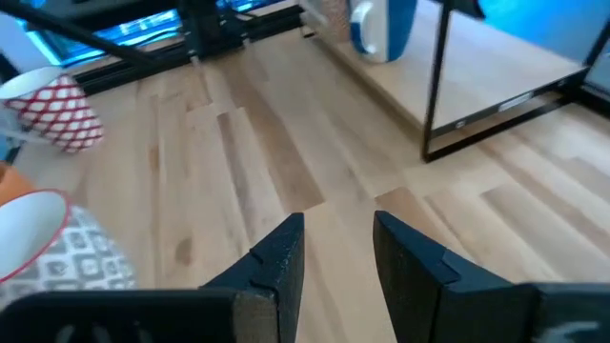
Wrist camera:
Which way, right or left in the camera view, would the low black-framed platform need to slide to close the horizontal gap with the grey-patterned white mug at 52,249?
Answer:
left
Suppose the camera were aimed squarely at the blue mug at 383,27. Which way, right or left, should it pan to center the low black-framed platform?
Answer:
right
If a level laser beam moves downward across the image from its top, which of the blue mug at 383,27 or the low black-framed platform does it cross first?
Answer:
the blue mug
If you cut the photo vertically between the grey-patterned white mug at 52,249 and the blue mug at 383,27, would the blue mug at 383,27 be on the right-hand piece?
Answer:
yes
